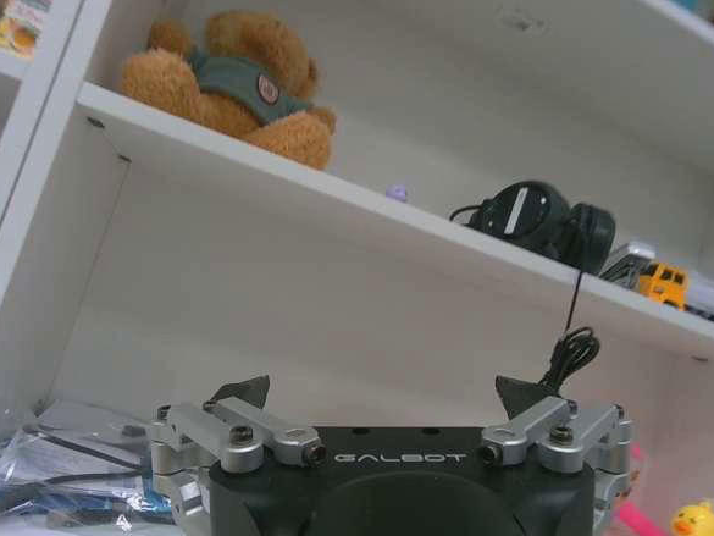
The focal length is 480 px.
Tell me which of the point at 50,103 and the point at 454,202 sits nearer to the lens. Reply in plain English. The point at 50,103 is closer to the camera.
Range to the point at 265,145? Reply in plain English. Roughly 18.6 inches from the viewpoint.
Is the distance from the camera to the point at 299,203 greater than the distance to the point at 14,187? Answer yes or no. Yes
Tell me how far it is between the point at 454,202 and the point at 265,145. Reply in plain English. Around 14.1 inches.
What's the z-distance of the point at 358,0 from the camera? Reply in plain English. The camera is 27.2 inches from the point at 358,0.
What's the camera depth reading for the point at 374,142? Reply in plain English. 27.5 inches from the camera.
